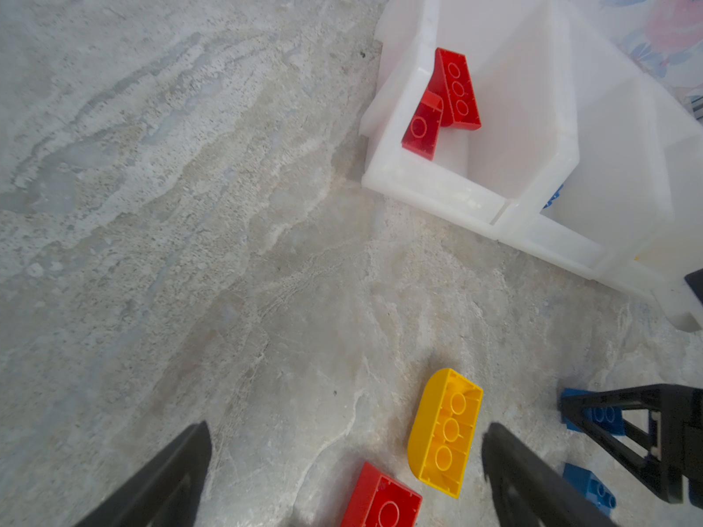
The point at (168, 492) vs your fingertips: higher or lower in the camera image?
In the camera image, the point at (168, 492) appears lower than the fingertips.
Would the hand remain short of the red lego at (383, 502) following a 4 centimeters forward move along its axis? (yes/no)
No
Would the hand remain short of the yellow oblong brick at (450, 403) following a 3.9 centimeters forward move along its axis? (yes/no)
Yes
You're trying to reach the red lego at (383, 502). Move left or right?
Right, that's it.
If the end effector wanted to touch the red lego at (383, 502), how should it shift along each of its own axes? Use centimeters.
Go 2.2 centimeters right, 9.1 centimeters down and 3.0 centimeters forward.
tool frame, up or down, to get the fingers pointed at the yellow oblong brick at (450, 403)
You'd move down.
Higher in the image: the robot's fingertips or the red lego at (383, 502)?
The robot's fingertips are higher in the image.
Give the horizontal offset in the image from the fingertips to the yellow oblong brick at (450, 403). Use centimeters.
6.9 centimeters right, roughly.
